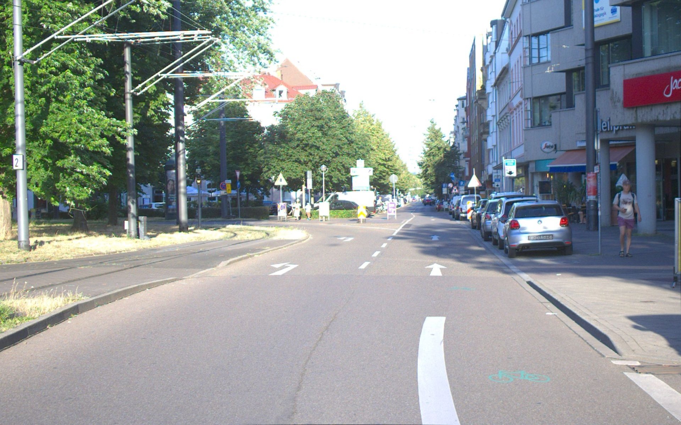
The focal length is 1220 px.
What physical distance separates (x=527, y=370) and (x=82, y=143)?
26766mm

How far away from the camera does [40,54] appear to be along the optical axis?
34698 mm

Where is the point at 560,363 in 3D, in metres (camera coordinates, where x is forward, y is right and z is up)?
(11.40, 2.08, -1.45)

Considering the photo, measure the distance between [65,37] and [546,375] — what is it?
23951mm

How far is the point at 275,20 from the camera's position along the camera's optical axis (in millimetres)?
74594

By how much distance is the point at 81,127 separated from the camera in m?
34.9

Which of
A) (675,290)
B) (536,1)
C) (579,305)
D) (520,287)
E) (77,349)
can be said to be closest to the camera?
(77,349)

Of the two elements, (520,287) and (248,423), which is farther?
(520,287)

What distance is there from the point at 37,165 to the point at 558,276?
1521cm

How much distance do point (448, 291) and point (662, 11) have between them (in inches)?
854

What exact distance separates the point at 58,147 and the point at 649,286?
21685mm

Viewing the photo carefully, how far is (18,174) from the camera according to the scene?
3727 cm

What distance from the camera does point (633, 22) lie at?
46.9 meters

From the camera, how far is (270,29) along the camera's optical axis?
7417cm

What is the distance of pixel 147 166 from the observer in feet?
171

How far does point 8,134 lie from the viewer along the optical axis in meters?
35.4

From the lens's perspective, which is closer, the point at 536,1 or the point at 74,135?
the point at 74,135

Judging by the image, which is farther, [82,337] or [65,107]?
[65,107]

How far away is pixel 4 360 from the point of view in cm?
1133

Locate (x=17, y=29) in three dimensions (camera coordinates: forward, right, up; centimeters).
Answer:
(3545, -935, 517)

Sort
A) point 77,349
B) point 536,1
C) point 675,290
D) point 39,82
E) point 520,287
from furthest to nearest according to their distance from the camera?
point 536,1 → point 39,82 → point 520,287 → point 675,290 → point 77,349

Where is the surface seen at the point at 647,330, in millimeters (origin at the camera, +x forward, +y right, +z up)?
(13394, 3409, -1340)

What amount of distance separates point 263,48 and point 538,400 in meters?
67.9
